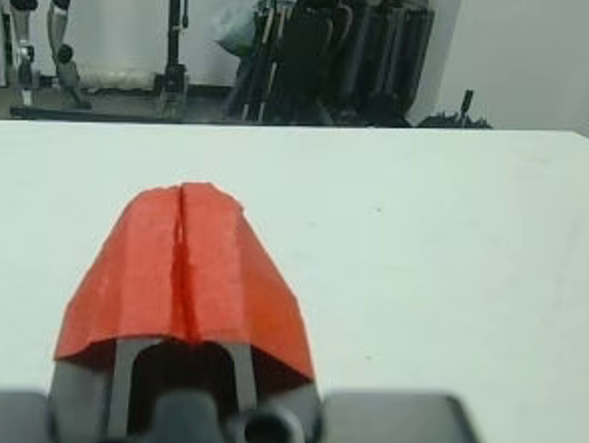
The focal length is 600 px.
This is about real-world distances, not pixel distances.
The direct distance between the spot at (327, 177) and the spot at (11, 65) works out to 3.6 meters.
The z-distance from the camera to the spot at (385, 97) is 3.1 meters.
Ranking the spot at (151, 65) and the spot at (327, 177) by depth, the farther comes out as the spot at (151, 65).
